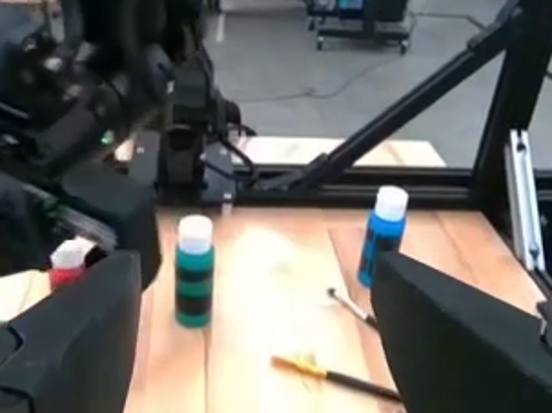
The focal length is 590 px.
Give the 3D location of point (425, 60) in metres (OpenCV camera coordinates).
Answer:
(0.915, -0.912, 3.760)

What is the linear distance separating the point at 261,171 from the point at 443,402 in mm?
640

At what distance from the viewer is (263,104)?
298.6 centimetres

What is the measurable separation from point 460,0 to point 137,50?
480.0 centimetres

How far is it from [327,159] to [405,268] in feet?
1.947

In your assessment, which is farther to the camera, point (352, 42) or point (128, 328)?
point (352, 42)

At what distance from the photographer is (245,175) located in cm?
71.3

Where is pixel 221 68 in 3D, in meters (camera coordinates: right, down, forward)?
(-0.322, -0.800, 3.360)

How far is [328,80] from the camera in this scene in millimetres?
3334

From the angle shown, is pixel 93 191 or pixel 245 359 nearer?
pixel 93 191

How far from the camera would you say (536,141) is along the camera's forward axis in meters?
2.907

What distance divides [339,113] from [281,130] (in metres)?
0.380

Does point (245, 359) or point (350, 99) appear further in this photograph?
point (350, 99)

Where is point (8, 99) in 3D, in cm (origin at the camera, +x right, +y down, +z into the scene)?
(-12.2, -4.9, 25.3)

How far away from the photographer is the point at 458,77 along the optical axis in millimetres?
639

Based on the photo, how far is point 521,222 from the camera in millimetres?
665

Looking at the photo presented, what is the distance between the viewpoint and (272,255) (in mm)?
620

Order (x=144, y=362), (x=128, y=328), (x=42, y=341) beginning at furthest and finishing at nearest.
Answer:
(x=144, y=362) > (x=128, y=328) > (x=42, y=341)

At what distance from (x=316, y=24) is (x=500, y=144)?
3.586 meters

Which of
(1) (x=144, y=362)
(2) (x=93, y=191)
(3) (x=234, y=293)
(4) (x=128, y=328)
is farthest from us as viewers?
(3) (x=234, y=293)

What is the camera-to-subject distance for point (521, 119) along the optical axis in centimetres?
67.3

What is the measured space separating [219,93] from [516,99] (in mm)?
320

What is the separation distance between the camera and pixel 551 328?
3.07 inches
